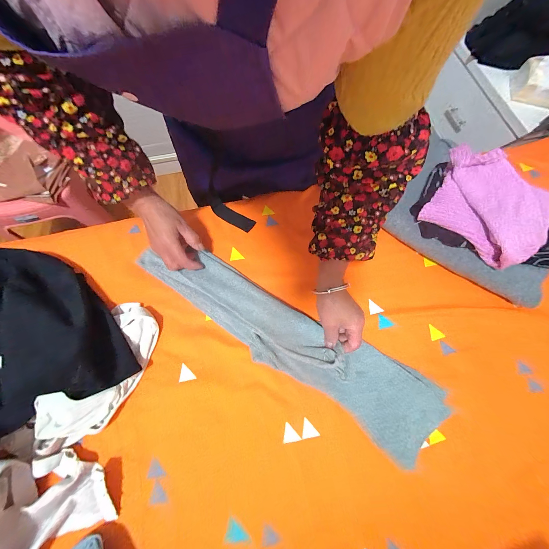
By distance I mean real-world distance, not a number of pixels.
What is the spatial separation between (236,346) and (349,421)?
209mm

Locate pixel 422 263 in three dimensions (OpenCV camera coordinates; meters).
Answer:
(0.292, -0.022, 0.457)

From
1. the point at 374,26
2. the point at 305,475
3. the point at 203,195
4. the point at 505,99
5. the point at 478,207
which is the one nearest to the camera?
the point at 374,26

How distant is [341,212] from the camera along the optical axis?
29.3 cm

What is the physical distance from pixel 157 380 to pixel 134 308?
0.127 m

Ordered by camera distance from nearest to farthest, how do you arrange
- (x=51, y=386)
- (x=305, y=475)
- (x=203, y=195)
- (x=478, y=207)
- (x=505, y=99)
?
(x=51, y=386) < (x=305, y=475) < (x=478, y=207) < (x=203, y=195) < (x=505, y=99)

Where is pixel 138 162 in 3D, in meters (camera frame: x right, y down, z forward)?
(-0.196, -0.161, 0.333)

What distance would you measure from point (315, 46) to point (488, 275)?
0.464 metres

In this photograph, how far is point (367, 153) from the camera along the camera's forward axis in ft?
0.806

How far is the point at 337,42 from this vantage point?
13.0cm

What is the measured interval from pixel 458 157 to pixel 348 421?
0.468m

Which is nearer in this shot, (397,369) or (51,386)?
(51,386)

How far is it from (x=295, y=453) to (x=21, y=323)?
0.432 meters

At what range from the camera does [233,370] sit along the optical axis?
0.382m

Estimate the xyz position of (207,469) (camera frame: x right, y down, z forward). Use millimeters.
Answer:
(-94, 273, 324)

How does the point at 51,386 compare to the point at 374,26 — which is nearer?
the point at 374,26

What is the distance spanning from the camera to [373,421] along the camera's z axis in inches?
13.59

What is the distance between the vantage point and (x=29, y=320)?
32.3 cm

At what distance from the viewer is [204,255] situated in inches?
16.72

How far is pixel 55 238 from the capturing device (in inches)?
16.94

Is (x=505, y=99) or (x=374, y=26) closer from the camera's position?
(x=374, y=26)

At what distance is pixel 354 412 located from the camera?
350 mm

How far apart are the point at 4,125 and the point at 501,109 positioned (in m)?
1.553
